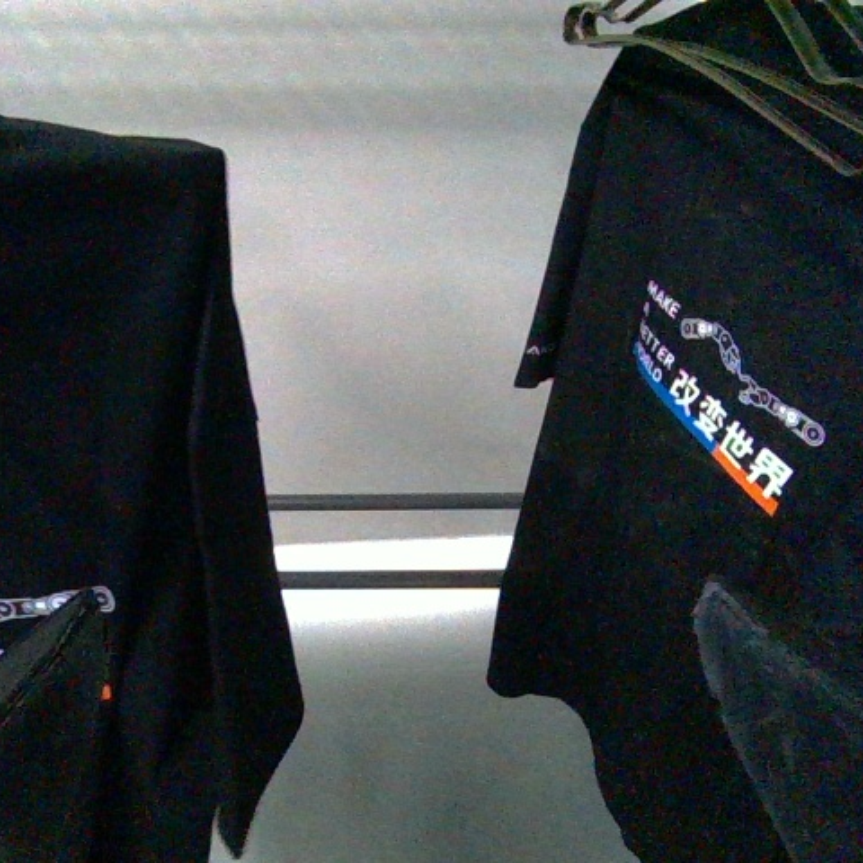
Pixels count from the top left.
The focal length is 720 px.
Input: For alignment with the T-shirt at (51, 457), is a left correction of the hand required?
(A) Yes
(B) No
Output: A
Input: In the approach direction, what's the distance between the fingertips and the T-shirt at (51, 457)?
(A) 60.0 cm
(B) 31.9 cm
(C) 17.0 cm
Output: C
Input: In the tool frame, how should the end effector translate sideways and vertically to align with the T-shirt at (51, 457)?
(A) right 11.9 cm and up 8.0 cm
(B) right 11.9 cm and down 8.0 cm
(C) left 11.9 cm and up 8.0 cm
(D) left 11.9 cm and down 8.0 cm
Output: D
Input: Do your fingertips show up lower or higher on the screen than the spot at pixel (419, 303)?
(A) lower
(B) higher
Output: A
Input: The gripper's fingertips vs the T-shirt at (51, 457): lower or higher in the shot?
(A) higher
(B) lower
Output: B
